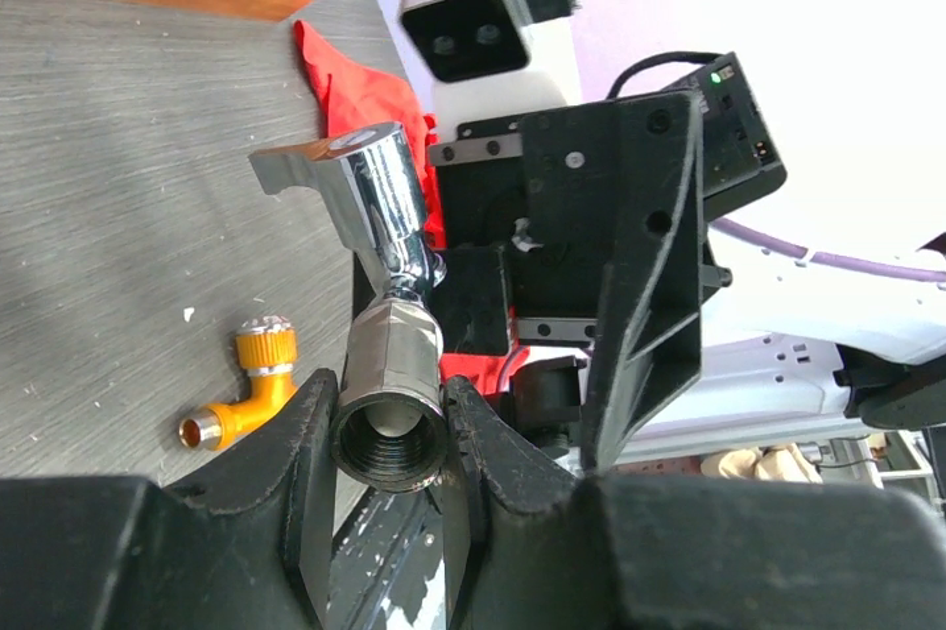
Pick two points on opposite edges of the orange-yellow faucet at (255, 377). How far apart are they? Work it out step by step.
Real span ≈ 9.2 cm
Edges: (212, 449), (289, 322)
Span in pixels = √((289 - 212)² + (449 - 322)²) = 149 px
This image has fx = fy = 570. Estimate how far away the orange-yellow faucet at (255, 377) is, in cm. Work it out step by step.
Depth = focal length · real span / span in pixels = 570 · 9.2 / 149 = 35.2 cm
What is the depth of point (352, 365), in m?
0.13
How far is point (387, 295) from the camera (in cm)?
15.6
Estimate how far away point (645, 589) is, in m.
0.03
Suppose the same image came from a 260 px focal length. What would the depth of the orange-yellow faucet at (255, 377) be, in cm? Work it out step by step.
Depth = focal length · real span / span in pixels = 260 · 9.2 / 149 = 16.1 cm
